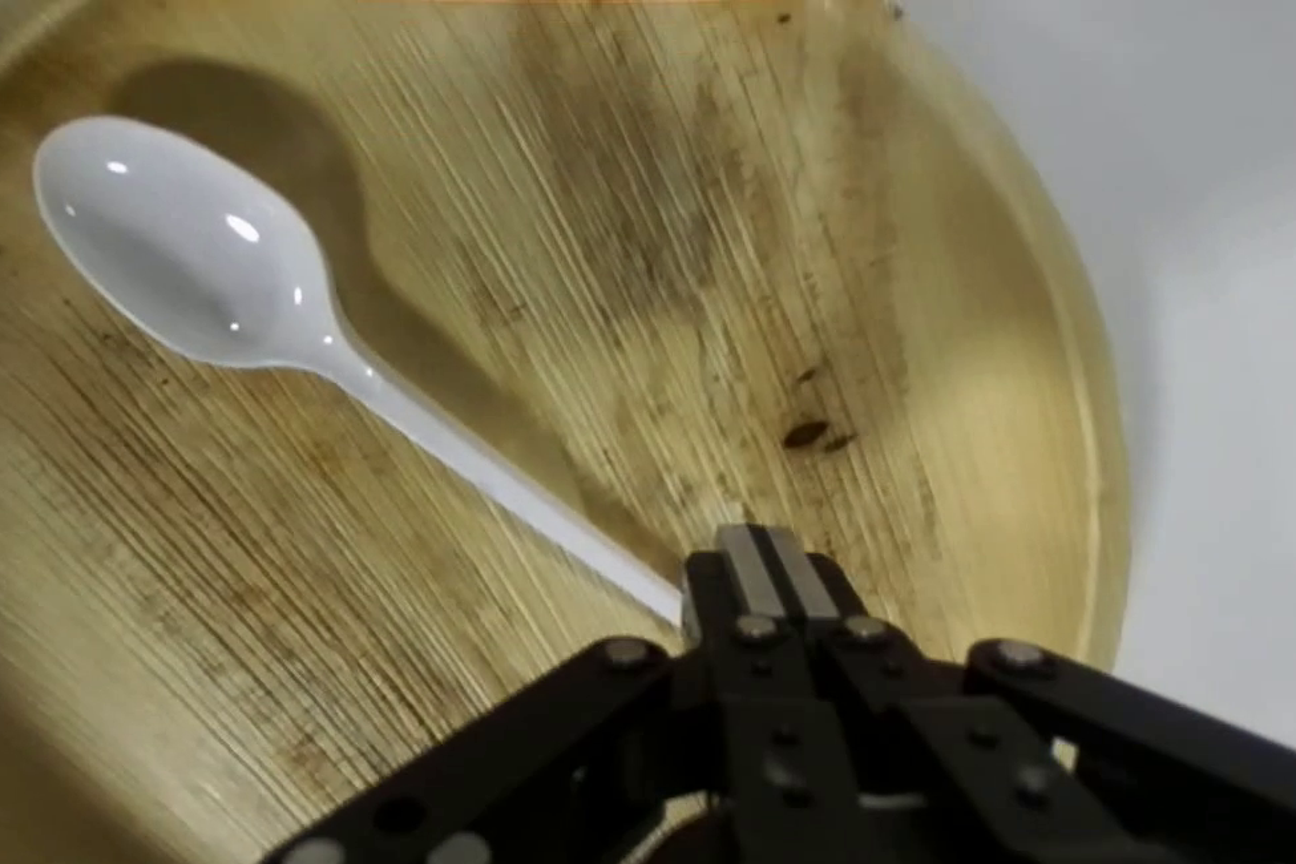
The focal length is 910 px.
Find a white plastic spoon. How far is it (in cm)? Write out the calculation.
Location: (186, 253)
Edge pixels: (39, 144), (590, 523)
Size in pixels = √((590 − 39)² + (523 − 144)²) = 669 px
Real size ≈ 12.9 cm
Depth = focal length × real size / size in pixels = 910 × 12.9 / 669 = 17.5 cm
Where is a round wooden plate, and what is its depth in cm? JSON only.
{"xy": [978, 439], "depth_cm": 19.3}
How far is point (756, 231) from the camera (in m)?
0.186
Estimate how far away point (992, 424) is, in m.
0.192
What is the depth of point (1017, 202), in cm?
17.1
